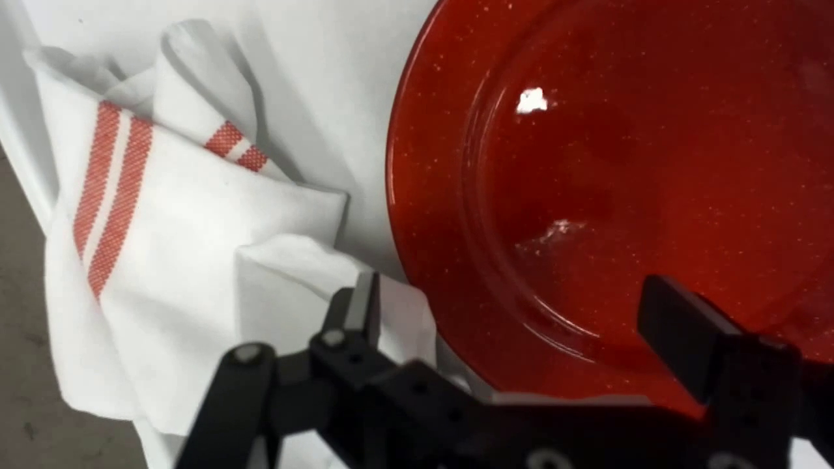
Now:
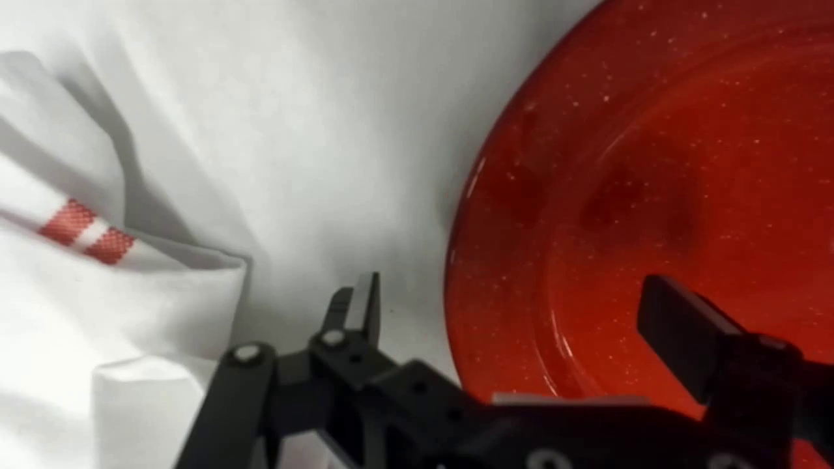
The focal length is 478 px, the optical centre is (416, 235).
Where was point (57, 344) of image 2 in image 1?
[203, 245]
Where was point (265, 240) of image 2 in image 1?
[360, 176]
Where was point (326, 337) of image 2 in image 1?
on the gripper
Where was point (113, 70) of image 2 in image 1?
[254, 44]
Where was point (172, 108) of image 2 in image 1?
[295, 70]
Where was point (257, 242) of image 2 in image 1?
[354, 179]
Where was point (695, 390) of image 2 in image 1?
on the gripper
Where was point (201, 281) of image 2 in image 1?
[314, 196]
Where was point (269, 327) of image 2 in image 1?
[360, 257]
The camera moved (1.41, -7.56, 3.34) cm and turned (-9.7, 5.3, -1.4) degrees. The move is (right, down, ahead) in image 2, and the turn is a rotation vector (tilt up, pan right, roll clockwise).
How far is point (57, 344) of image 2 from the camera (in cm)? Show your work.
Match in image 1: (203, 245)
Lens distortion: small
Without the rotation = (203, 245) rotated by (9.7, -5.3, 1.4) degrees = (145, 156)
Shift in y = 156 - 344 = -188 px
Pixels from centre = 156 - 235 = -79 px
Depth = (focal length × move down - pixels from centre × move ahead) / shift = (478 × (-7.56) - (-79) × 3.34) / (-188) = (-3613.68 - (-263.86)) / (-188) = -3349.82 / (-188) = 17.8 cm
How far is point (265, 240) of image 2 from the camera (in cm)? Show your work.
Match in image 1: (360, 176)
Lens distortion: small
Without the rotation = (360, 176) rotated by (9.7, -5.3, 1.4) degrees = (314, 88)
Shift in y = 88 - 240 = -152 px
Pixels from centre = 88 - 235 = -147 px
Depth = (focal length × move down - pixels from centre × move ahead) / shift = (478 × (-7.56) - (-147) × 3.34) / (-152) = (-3613.68 - (-490.98)) / (-152) = -3122.7 / (-152) = 20.5 cm
